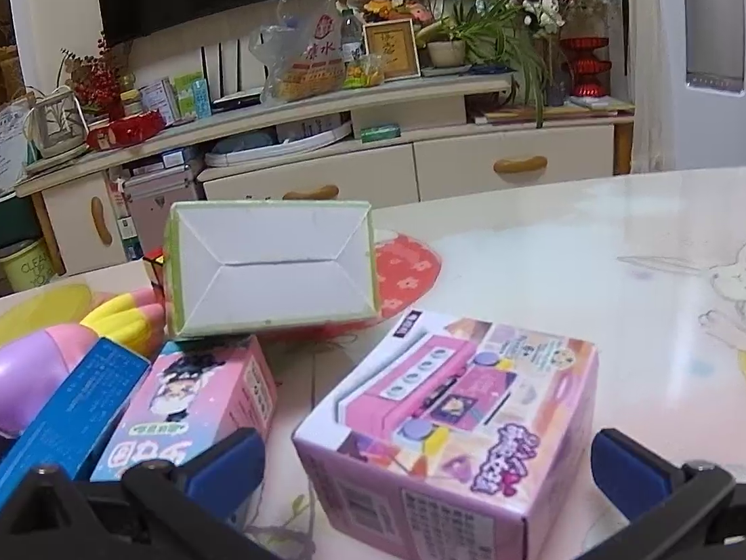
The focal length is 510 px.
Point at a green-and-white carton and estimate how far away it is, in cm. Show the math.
Location: (271, 267)
Endpoints: (265, 200), (273, 331)
Apparent span = √((273 - 265)² + (331 - 200)²) = 131 px
Physical span ≈ 4.9 cm
Distance from the camera = focal length × physical span / apparent span = 510 × 4.9 / 131 = 19.1 cm
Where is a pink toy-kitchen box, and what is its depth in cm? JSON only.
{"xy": [453, 443], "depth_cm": 12.1}
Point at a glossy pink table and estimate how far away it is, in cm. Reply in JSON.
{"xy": [635, 260], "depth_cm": 27.1}
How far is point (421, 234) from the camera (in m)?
0.325
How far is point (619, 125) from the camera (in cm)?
119.1
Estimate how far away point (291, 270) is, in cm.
18.2
